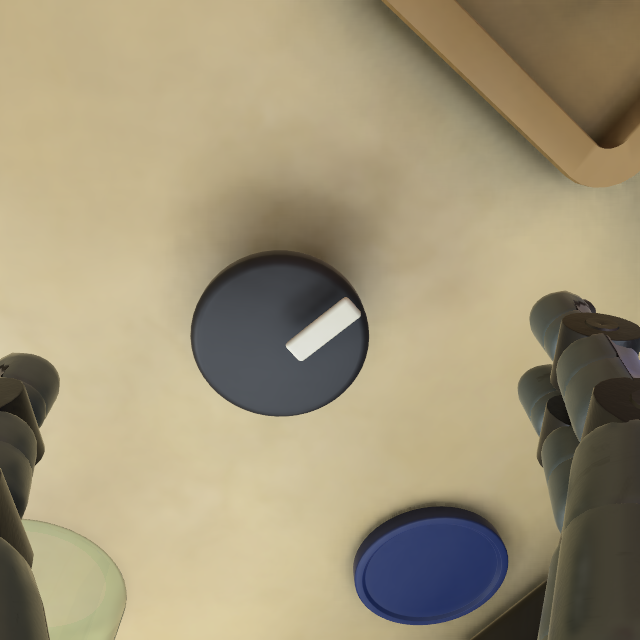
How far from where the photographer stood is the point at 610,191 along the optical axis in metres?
0.205

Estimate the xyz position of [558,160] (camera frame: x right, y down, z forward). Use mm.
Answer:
(95, -64, 177)

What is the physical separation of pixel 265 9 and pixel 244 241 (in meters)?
0.091

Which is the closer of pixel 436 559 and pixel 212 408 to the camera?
pixel 212 408

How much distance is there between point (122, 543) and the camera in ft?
0.900

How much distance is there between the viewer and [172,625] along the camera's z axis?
12.09 inches

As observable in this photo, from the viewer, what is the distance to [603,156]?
0.177m

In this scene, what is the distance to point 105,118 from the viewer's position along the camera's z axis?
0.182 meters

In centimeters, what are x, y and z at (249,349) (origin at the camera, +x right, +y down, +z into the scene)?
(-2.7, 1.1, 17.1)

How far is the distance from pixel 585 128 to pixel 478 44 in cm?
6.7

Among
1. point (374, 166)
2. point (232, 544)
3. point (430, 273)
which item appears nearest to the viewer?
point (374, 166)

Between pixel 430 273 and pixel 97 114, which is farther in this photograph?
pixel 430 273

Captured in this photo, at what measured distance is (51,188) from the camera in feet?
0.627

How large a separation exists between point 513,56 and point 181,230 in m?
0.157

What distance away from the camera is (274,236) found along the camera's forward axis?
0.205 m

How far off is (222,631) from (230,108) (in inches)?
13.17

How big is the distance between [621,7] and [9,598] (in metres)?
0.253

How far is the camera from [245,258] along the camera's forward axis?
0.164 m

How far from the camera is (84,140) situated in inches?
7.26

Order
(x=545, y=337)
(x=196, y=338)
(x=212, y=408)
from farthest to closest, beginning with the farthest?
(x=212, y=408) → (x=196, y=338) → (x=545, y=337)

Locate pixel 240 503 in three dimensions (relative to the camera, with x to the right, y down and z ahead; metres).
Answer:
(-0.048, 0.110, 0.267)

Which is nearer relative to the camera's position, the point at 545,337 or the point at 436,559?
the point at 545,337

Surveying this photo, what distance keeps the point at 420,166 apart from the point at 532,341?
0.111m
